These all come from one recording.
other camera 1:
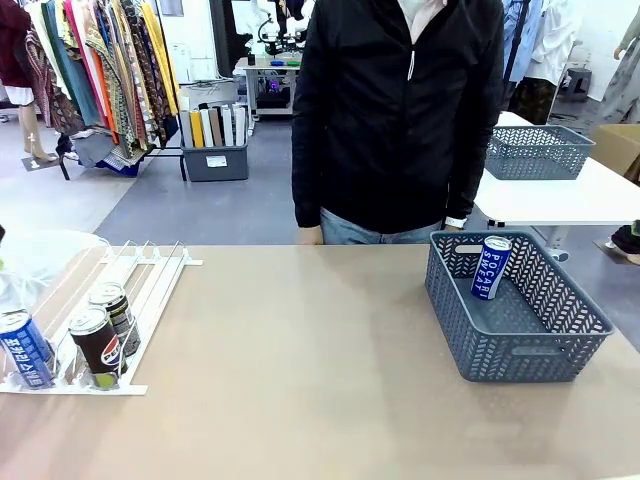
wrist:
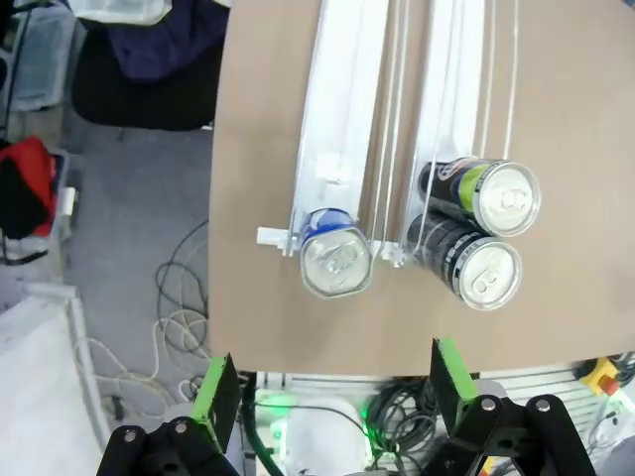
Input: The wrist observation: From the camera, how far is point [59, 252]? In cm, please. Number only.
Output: 125.4
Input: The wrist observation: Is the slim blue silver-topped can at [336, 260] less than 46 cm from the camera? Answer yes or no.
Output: Yes.
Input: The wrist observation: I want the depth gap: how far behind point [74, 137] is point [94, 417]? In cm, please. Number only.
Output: 28.1
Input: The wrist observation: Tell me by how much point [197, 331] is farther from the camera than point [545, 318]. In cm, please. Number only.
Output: 93.9
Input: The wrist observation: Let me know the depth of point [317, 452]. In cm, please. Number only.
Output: 50.5
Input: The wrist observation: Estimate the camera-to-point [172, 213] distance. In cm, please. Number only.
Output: 125.5
